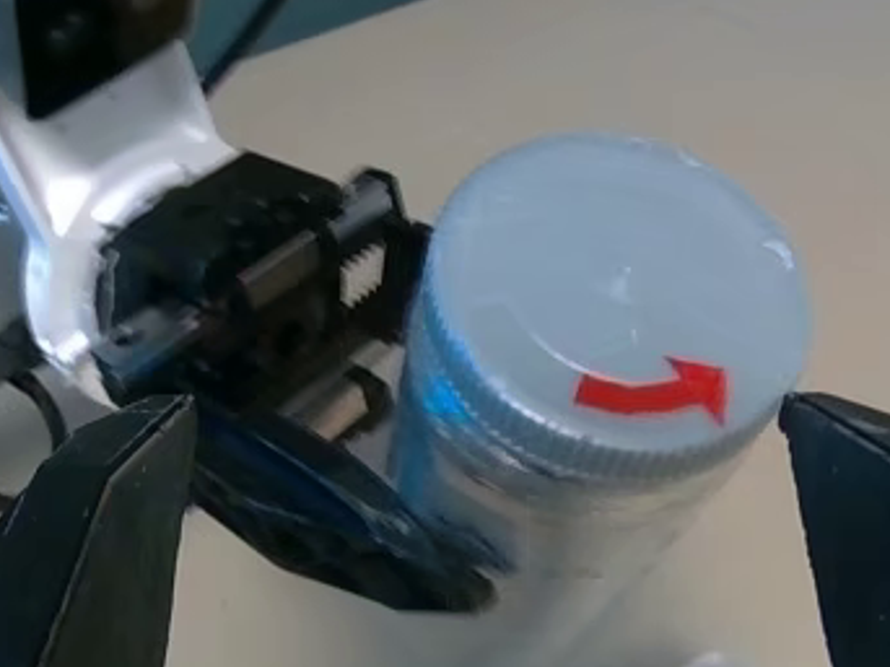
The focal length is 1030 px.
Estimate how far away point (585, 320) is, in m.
0.146
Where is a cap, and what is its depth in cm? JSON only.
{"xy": [618, 317], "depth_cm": 14.6}
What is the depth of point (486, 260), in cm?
15.0
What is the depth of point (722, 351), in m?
0.144
